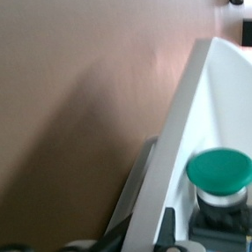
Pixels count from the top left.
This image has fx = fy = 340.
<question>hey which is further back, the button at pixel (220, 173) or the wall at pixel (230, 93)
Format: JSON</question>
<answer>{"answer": "wall"}</answer>
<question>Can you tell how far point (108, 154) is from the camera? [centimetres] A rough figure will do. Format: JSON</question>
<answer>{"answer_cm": 28}</answer>
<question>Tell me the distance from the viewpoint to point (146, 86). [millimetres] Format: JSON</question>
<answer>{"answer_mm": 330}</answer>
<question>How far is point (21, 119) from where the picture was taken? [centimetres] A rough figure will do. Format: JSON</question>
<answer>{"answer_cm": 19}</answer>
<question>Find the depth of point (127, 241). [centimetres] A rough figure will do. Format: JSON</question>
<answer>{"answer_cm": 13}</answer>
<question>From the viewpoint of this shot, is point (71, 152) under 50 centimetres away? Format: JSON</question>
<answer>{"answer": true}</answer>
